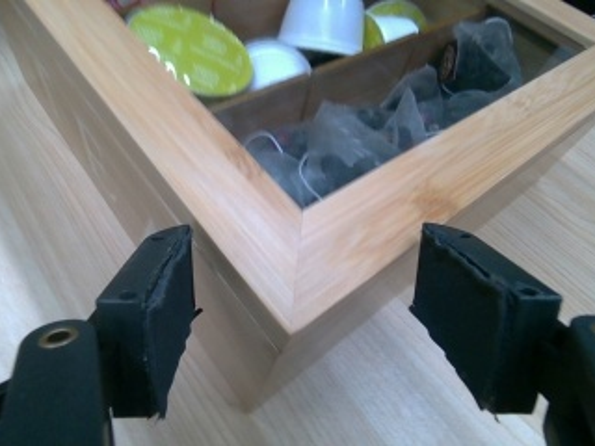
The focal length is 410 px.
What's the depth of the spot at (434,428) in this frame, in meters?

Approximately 0.16 meters.

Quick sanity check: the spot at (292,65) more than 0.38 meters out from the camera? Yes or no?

no

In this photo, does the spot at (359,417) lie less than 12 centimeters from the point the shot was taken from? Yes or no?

no

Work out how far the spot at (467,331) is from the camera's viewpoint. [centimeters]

About 8 centimeters.

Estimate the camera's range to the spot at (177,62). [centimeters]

15 centimeters.

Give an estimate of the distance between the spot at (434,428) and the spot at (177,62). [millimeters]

Estimated: 177 millimeters.

